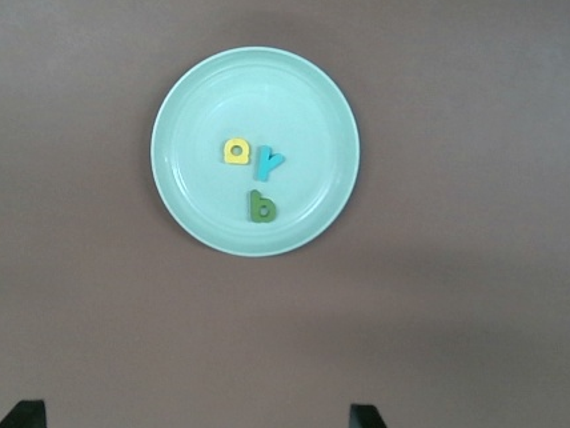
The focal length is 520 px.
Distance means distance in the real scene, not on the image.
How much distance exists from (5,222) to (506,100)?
522mm

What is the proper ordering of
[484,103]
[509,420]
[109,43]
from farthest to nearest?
[509,420]
[484,103]
[109,43]

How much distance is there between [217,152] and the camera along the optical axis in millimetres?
509

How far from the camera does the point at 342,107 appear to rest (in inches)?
19.51

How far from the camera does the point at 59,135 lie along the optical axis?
50.2cm

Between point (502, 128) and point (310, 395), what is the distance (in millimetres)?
343

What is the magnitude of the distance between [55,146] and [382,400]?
0.44m

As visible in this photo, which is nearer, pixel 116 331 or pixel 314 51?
pixel 314 51

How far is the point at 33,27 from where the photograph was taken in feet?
1.58

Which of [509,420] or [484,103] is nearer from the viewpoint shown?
[484,103]

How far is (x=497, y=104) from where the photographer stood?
0.53 meters

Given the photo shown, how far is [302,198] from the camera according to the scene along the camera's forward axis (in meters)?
0.52

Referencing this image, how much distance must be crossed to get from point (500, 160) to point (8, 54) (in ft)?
1.64

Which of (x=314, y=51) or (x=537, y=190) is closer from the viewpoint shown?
(x=314, y=51)

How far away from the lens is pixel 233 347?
55.5cm

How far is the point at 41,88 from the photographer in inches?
19.38

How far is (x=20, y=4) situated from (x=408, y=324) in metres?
0.51

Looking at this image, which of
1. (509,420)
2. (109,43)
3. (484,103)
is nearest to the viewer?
(109,43)

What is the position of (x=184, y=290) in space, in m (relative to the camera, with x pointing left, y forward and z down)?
(0.107, 0.540, 0.081)

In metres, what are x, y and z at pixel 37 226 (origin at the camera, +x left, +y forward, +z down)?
(0.258, 0.517, 0.012)

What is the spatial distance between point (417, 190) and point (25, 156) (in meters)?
0.40

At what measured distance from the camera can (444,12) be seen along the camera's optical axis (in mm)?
509

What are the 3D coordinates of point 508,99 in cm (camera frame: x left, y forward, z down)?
(-21.7, 52.8, -11.2)
